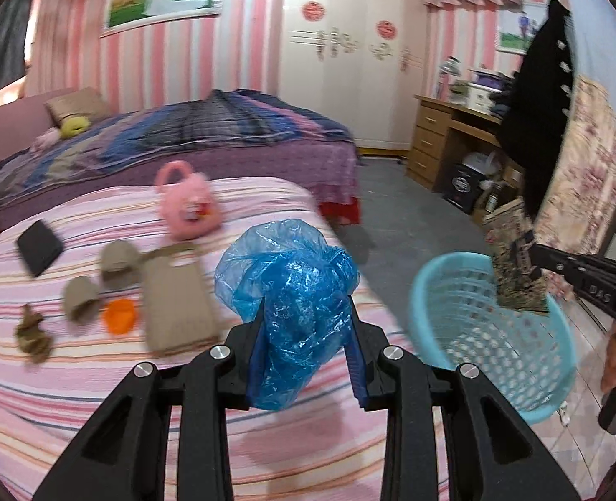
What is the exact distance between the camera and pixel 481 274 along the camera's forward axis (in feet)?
1.057

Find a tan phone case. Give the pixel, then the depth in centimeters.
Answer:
(176, 301), 23.0 centimeters

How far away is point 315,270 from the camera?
113mm

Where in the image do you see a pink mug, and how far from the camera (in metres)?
[187,207], 0.283 metres

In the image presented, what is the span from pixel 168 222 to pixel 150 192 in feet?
0.528

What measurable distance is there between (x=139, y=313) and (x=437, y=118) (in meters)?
2.143

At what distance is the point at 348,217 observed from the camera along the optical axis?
3.548 feet

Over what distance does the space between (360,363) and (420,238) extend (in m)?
1.369

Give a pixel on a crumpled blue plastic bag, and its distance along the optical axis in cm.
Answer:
(293, 293), 10.4 cm

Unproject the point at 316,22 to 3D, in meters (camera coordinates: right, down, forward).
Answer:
(0.083, -1.961, 1.578)

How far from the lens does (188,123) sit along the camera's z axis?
0.873 meters

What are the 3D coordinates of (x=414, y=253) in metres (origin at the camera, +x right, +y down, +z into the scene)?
(0.520, 0.017, 1.195)

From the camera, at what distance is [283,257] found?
120 millimetres

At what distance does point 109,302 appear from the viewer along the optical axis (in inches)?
8.49

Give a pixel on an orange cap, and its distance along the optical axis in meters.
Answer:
(119,316), 0.201 meters

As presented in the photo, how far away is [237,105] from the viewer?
1383 millimetres

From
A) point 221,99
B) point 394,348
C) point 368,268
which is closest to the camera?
point 394,348

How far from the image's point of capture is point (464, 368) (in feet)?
0.206

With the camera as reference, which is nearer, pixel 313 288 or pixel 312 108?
pixel 313 288

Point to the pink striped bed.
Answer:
(97, 393)

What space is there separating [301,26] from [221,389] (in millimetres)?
2451

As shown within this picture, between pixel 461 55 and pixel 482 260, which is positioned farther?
pixel 461 55
